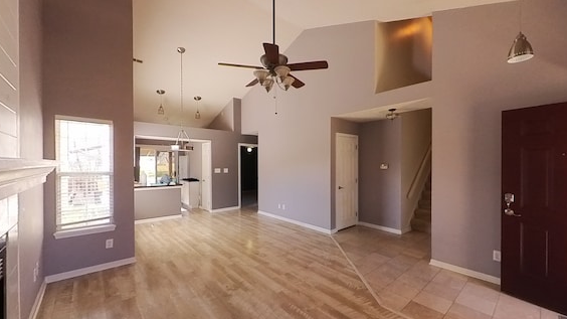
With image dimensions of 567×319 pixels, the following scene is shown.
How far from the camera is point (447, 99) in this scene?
3252 millimetres

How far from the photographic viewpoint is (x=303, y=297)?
2624mm

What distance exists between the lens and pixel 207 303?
2.56m

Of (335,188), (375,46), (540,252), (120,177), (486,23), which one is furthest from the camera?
(335,188)

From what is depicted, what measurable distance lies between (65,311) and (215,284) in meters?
1.44

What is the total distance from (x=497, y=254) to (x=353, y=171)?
296 centimetres

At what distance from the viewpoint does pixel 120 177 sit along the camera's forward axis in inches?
140

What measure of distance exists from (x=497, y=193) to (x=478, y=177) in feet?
0.87

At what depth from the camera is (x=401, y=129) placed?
488cm

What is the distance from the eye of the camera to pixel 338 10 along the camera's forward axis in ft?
13.2

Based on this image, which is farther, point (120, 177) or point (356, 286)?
point (120, 177)

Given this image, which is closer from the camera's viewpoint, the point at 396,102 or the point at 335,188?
the point at 396,102

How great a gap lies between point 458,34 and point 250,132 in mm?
5566

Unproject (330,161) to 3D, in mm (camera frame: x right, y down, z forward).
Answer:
(979, 43, 4936)

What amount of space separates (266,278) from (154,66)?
564cm

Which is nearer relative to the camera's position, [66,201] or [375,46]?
[66,201]

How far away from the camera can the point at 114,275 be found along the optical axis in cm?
323

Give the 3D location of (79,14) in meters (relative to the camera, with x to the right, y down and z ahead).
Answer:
(-2.65, -1.89, 3.27)

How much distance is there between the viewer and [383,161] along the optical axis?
17.0 feet

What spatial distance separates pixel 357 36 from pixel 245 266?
4.37m

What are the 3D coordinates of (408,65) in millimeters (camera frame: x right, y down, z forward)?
(2441, -1813, 4623)

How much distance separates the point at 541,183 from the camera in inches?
95.0

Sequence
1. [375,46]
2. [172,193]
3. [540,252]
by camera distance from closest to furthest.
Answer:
[540,252], [375,46], [172,193]
